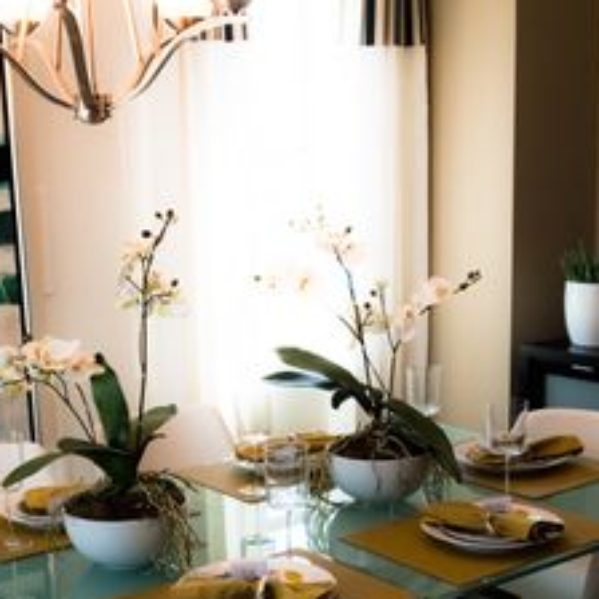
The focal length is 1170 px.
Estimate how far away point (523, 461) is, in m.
2.59
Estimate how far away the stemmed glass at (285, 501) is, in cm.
230.9
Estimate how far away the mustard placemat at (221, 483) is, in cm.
266.4
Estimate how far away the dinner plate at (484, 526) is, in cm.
209.9
